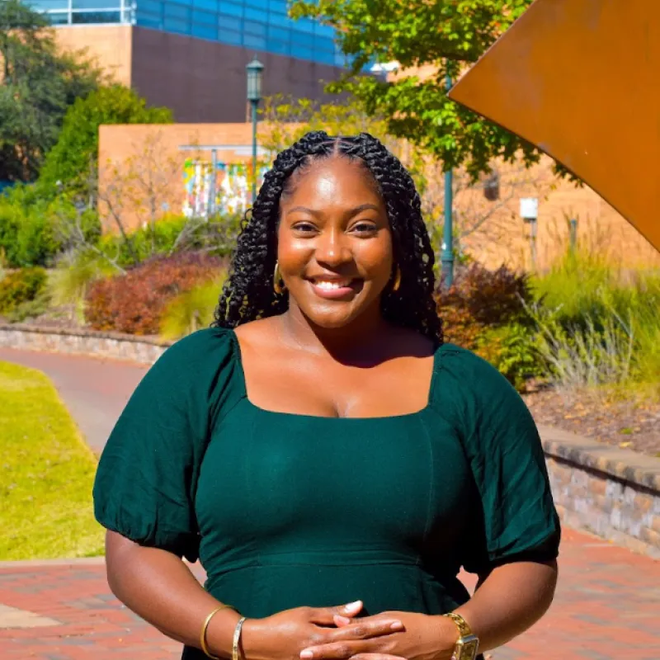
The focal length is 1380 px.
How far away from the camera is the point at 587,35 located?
6.23 metres

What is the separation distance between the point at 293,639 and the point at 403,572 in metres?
0.25

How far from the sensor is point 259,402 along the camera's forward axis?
8.41 ft

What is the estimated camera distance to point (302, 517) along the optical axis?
8.00 feet

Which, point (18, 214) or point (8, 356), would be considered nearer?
point (8, 356)

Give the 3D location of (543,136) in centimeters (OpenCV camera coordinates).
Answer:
(101, -92, 656)

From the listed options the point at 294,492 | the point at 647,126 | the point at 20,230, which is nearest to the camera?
the point at 294,492

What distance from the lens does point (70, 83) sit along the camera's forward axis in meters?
56.8

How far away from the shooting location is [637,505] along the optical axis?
27.0 feet

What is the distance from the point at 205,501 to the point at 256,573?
0.16 m

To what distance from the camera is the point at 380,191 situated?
107 inches

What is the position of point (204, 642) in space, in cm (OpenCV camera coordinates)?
(-22, 55, 244)

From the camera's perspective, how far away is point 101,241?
31266 mm

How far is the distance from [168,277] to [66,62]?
37373 mm

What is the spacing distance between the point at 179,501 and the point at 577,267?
13.1 m

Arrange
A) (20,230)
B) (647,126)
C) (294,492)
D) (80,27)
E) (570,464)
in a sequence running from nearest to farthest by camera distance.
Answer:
(294,492) < (647,126) < (570,464) < (20,230) < (80,27)

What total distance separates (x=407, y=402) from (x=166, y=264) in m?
21.2

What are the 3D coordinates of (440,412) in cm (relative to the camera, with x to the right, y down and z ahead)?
(21, 16, 259)

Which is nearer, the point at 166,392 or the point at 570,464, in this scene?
the point at 166,392

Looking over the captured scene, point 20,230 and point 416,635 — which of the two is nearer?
point 416,635

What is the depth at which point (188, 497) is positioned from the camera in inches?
99.3

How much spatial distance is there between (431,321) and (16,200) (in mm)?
43224

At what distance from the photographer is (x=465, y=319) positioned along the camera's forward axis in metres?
12.9
